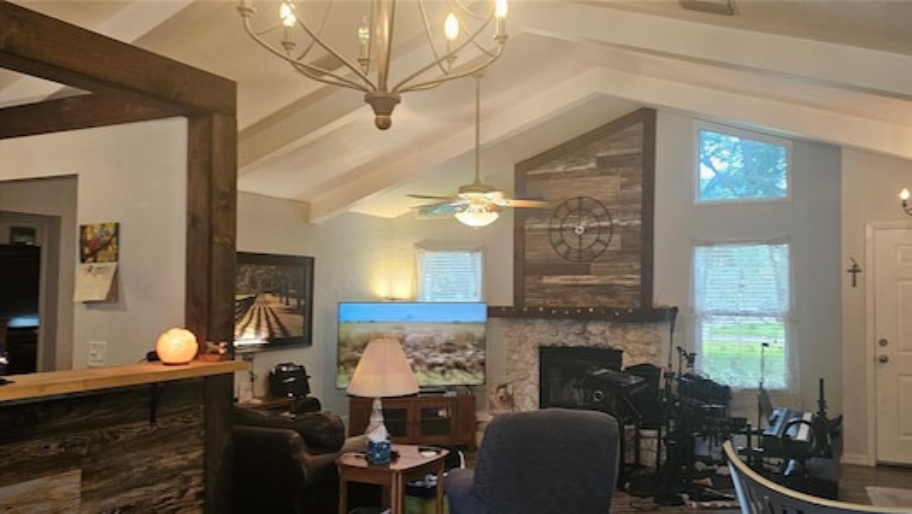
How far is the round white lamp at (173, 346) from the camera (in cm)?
316.2
